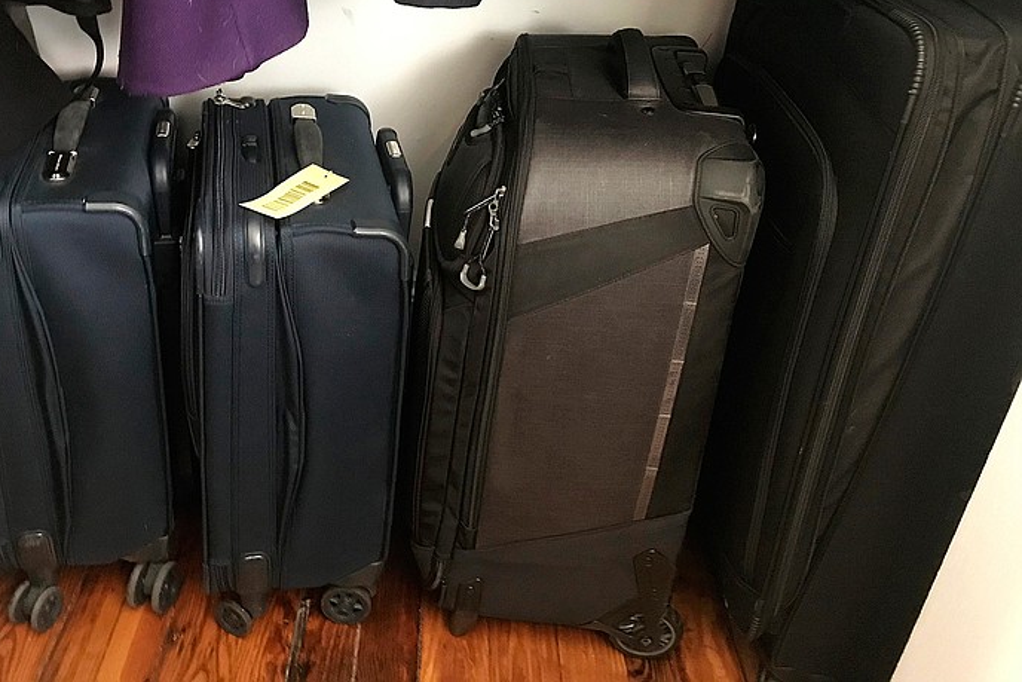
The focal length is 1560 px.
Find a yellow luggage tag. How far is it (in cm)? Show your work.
Location: (297, 192)
Edge pixels: (242, 207), (346, 177)
Apparent size = sqrt((346 - 242)^2 + (207 - 177)^2) = 108 px
Real size ≈ 11.6 cm
Depth = focal length * real size / apparent size = 1560 * 11.6 / 108 = 167.6 cm
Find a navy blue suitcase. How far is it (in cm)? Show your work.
Location: (63, 346)
Edge pixels: (58, 614), (63, 110)
Apparent size = sqrt((63 - 58)^2 + (614 - 110)^2) = 504 px
Real size ≈ 54.9 cm
Depth = focal length * real size / apparent size = 1560 * 54.9 / 504 = 169.9 cm
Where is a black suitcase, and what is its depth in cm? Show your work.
Location: (577, 333)
Edge pixels: (536, 618), (617, 34)
Apparent size = sqrt((617 - 536)^2 + (618 - 34)^2) = 590 px
Real size ≈ 63.6 cm
Depth = focal length * real size / apparent size = 1560 * 63.6 / 590 = 168.2 cm
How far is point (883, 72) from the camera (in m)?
1.52
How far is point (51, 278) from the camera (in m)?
1.65
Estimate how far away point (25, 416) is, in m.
1.71
